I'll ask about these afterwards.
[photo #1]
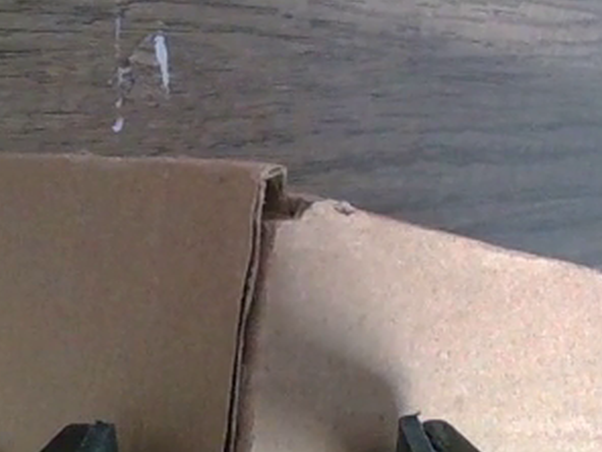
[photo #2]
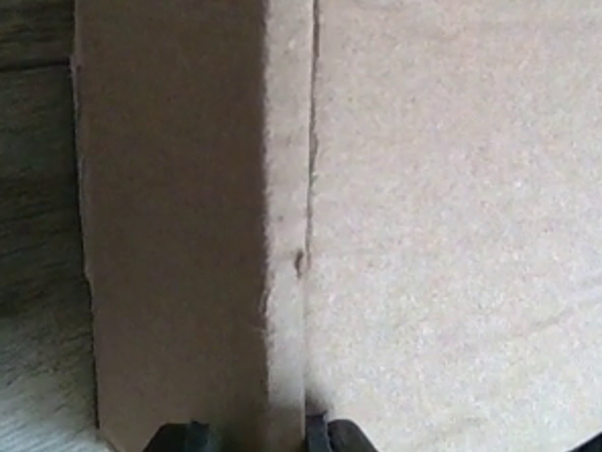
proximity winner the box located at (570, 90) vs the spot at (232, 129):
the spot at (232, 129)
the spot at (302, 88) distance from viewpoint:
7.9 cm
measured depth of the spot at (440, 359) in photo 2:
10.9 cm
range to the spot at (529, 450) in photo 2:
13.6 cm
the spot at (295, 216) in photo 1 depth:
8.4 cm
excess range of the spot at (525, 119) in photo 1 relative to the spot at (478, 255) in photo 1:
15.3 cm
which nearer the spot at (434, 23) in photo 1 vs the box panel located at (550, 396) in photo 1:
the box panel located at (550, 396) in photo 1
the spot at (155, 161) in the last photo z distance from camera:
9.6 cm
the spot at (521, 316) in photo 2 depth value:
12.1 cm
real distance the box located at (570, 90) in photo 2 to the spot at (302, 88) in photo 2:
5.2 cm
